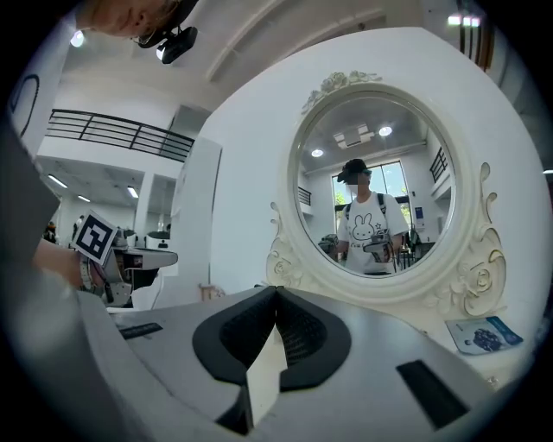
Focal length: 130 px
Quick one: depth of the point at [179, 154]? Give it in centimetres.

about 269.4 centimetres

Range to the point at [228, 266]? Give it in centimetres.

about 71.7 centimetres

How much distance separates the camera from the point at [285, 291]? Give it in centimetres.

about 9.7 centimetres

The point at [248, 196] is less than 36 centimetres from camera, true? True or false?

false

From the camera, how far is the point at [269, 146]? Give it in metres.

about 0.559 metres

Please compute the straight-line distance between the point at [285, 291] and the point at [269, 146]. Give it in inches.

about 24.3 inches

